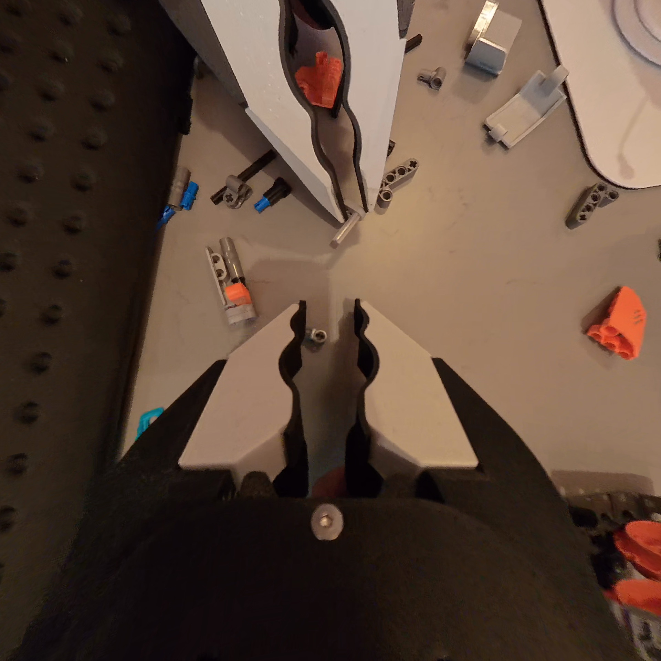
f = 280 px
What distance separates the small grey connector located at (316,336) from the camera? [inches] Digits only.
6.1
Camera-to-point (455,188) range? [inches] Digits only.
6.7
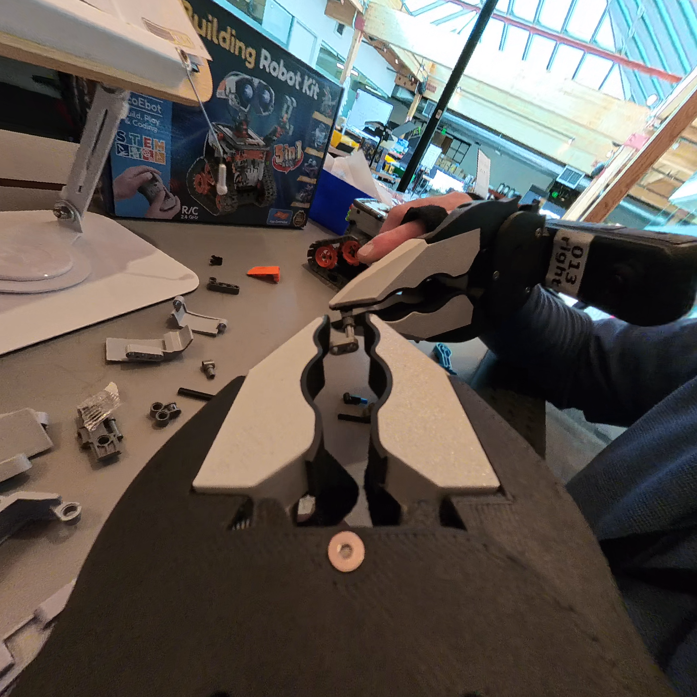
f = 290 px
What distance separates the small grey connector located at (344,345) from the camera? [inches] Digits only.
5.7
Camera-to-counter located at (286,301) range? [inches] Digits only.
14.2
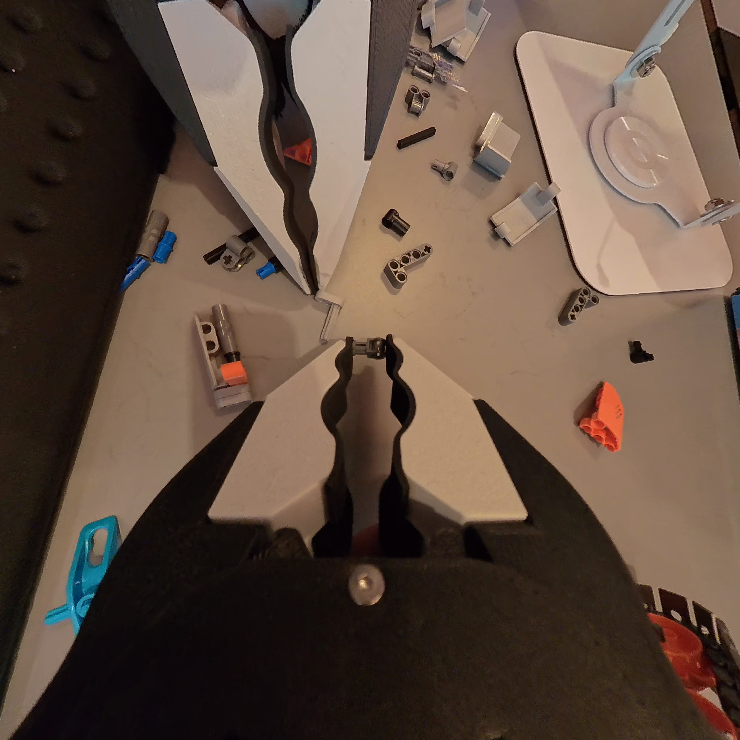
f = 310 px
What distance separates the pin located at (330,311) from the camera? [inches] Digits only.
6.4
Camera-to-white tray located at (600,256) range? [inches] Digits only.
8.8
